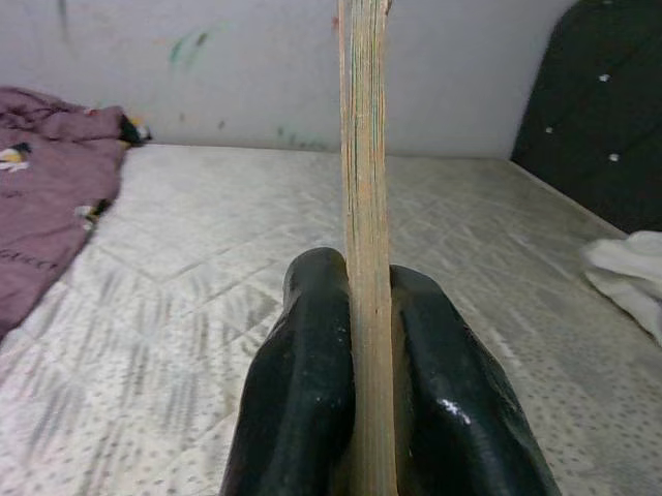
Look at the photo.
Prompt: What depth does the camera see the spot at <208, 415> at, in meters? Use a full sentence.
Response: Looking through the camera, the spot at <208, 415> is about 0.506m away.

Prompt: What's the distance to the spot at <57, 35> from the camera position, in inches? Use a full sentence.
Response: The camera sees the spot at <57, 35> at a depth of 44.6in.

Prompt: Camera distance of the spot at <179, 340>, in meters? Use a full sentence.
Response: In this image, the depth of the spot at <179, 340> is roughly 0.605m.

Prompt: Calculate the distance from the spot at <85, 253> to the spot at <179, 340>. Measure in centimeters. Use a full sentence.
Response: The 3D distance between the spot at <85, 253> and the spot at <179, 340> comes to 30.7cm.

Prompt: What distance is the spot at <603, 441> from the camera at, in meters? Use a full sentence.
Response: The camera sees the spot at <603, 441> at a depth of 0.535m.

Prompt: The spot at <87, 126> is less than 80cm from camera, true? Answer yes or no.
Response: No

